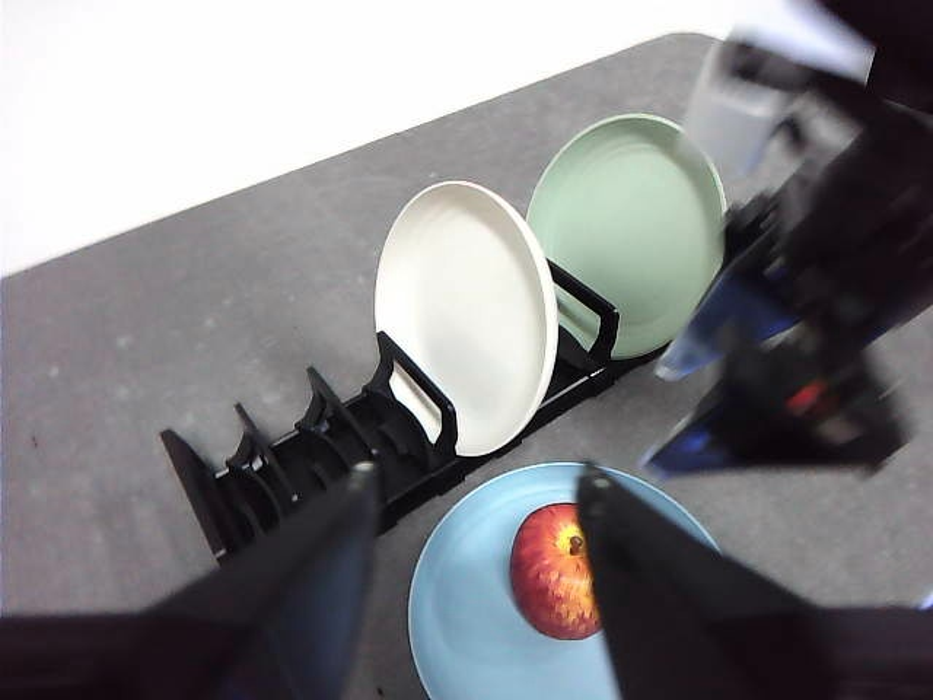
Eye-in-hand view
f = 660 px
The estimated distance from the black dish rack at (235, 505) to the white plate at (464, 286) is 23 cm.
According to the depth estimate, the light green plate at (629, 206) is 55 cm from the camera.
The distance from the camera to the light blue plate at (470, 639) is 41 cm.
